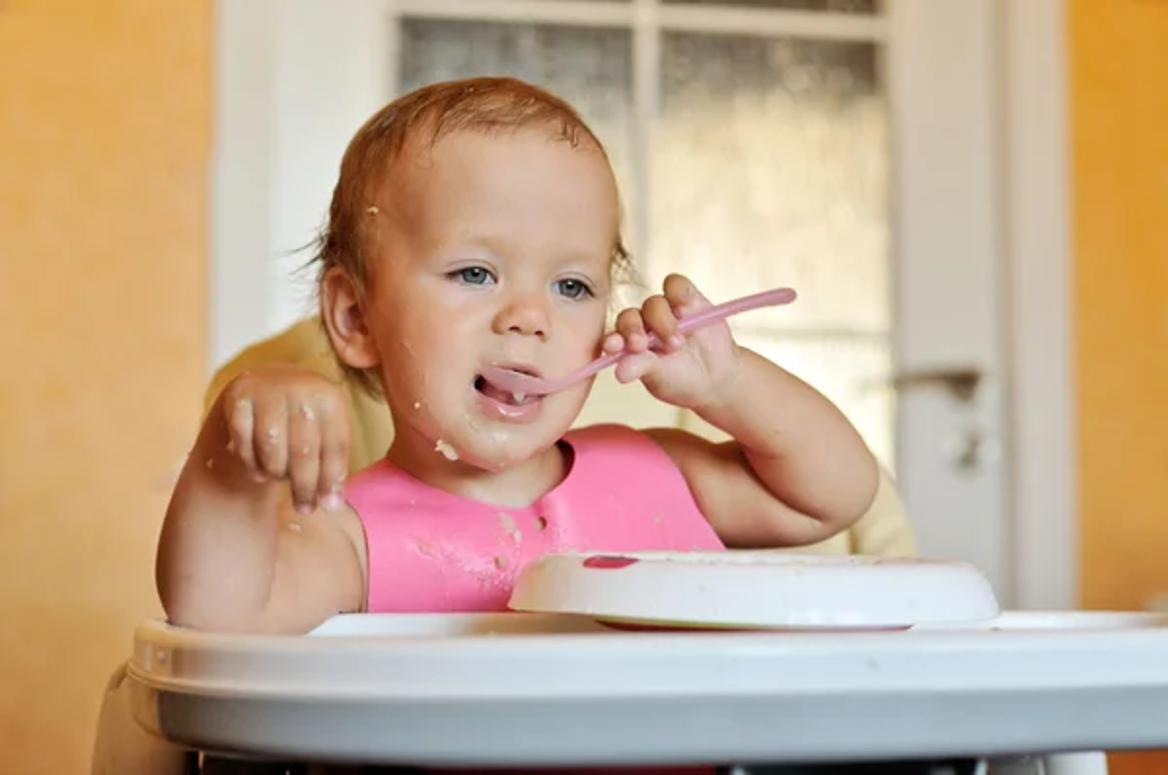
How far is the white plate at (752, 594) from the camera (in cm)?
62.0
